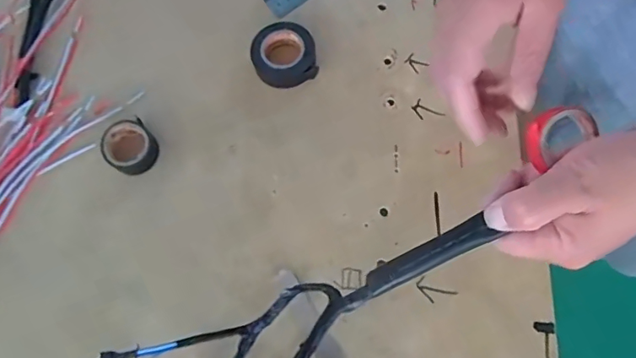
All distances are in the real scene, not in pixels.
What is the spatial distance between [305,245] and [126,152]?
16.9 centimetres

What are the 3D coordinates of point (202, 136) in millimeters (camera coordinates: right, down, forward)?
(-98, -36, 417)

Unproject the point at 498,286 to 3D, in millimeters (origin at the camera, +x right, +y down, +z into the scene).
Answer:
(135, 80, 367)

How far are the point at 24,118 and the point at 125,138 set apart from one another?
0.10 meters

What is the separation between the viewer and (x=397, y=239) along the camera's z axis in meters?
0.38

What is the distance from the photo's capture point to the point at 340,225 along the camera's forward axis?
39.2cm

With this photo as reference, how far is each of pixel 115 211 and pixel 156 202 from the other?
0.03 meters

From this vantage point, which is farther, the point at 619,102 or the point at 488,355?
the point at 619,102

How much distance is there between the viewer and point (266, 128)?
41.7 centimetres

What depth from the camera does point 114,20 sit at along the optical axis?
453 mm

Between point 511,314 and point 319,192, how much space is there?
172mm

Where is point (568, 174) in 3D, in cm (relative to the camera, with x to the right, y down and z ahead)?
(12.5, -0.2, 24.6)

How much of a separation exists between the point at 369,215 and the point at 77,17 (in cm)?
32.2

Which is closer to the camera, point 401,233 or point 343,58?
point 401,233

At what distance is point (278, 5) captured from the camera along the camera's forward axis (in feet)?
1.47

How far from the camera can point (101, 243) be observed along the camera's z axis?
15.35 inches

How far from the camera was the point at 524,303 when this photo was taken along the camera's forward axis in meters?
0.36

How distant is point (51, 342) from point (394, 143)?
30.5cm

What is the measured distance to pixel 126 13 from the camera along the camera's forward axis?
1.499 feet

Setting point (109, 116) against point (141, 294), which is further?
point (109, 116)

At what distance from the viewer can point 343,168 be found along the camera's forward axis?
15.93 inches
